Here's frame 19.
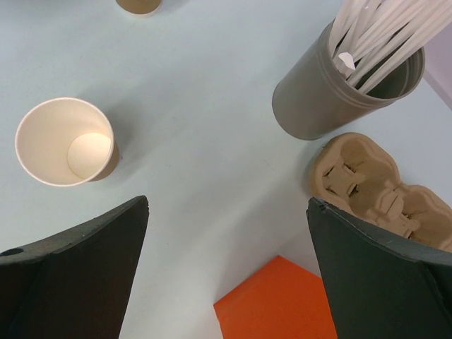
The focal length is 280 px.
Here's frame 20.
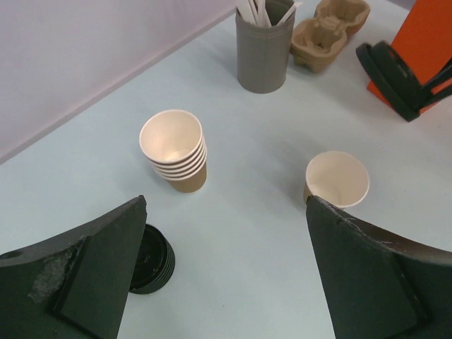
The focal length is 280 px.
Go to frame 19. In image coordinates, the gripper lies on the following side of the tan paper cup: right.
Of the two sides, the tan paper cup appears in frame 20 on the right.
